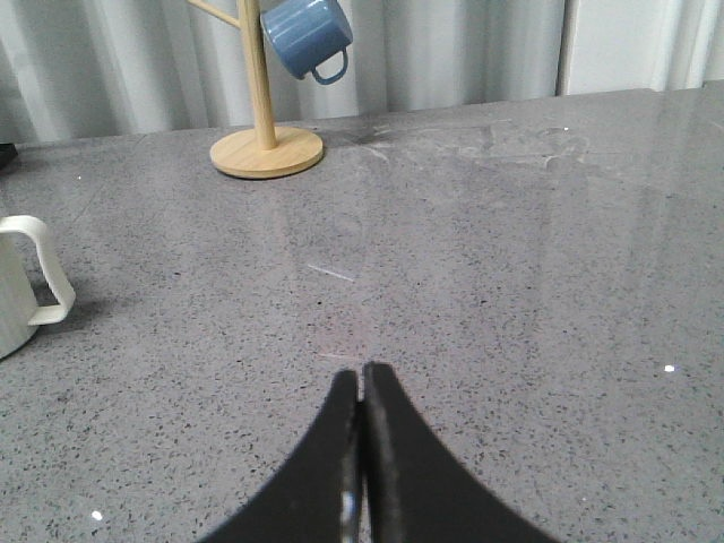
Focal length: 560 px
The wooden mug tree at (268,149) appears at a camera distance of 24.2 inches.
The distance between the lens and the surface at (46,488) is 10.9 inches.
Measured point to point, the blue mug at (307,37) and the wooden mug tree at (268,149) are 5.3 inches apart.
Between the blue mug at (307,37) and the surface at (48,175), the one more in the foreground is the blue mug at (307,37).
